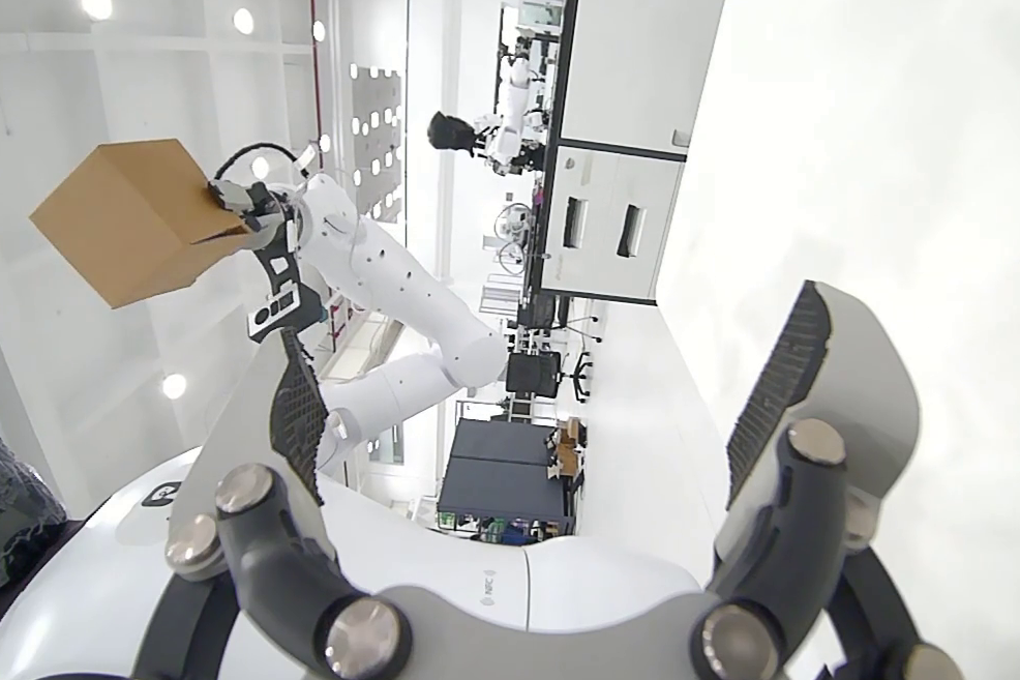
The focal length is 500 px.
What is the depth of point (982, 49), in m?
0.26
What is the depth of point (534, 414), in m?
6.16
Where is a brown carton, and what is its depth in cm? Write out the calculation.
Pixel: (139, 220)
Edges: (80, 273), (200, 170)
Size in the image = √((200 − 80)² + (273 − 170)²) = 158 px
Physical size ≈ 10.9 cm
Distance = focal length × physical size / size in the image = 500 × 10.9 / 158 = 34.5 cm
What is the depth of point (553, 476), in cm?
556.0
